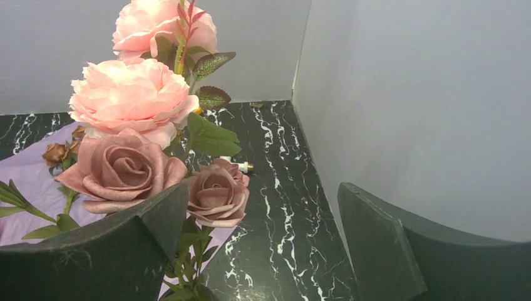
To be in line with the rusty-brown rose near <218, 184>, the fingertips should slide 1.3 in to the left.
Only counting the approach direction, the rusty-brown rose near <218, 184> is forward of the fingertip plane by 1.3 in.
